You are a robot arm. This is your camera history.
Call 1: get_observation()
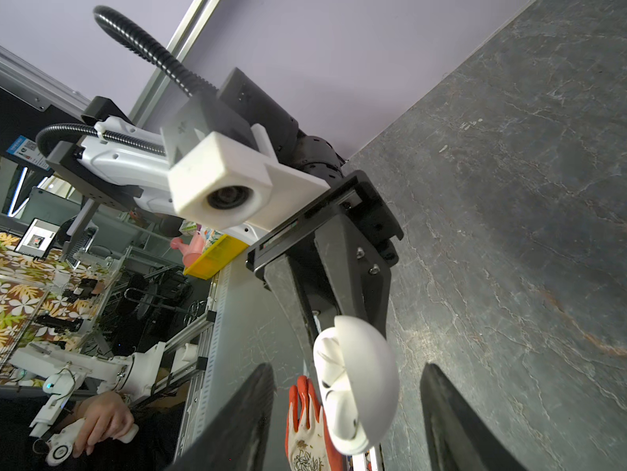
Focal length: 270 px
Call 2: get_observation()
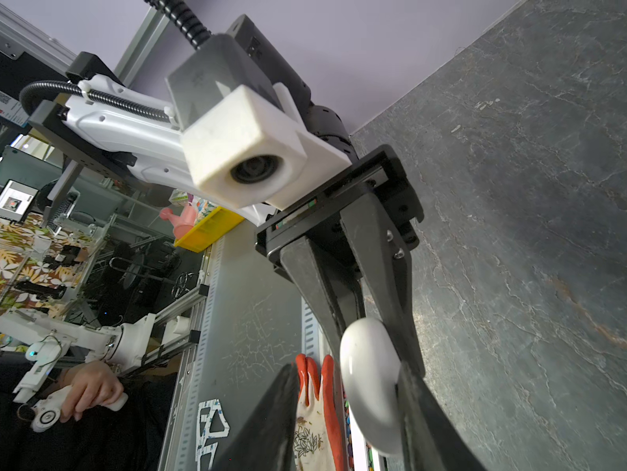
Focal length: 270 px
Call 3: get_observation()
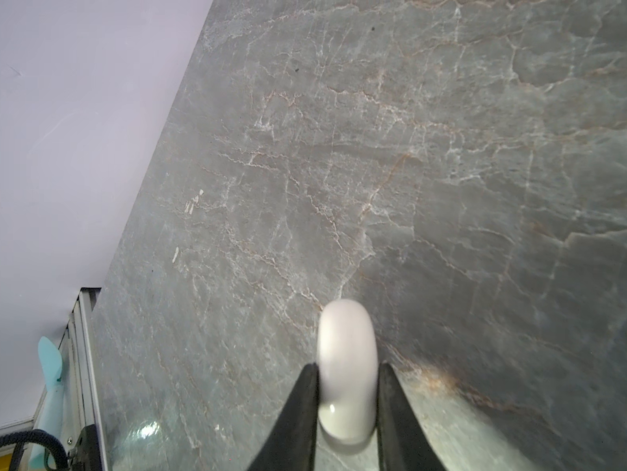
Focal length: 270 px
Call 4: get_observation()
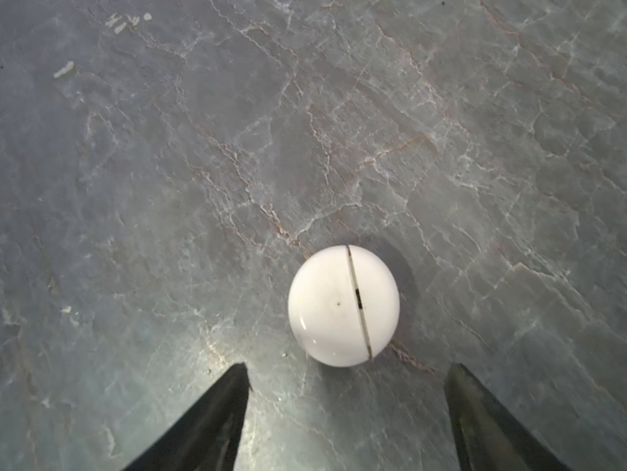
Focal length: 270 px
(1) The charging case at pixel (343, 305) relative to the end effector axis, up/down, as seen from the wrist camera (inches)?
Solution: up: 0.3 in
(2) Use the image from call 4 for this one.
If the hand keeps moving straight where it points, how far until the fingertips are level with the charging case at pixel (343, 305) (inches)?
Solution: 1.1 in
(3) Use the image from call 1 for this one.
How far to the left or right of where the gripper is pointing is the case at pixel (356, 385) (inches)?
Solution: right: 0.2 in
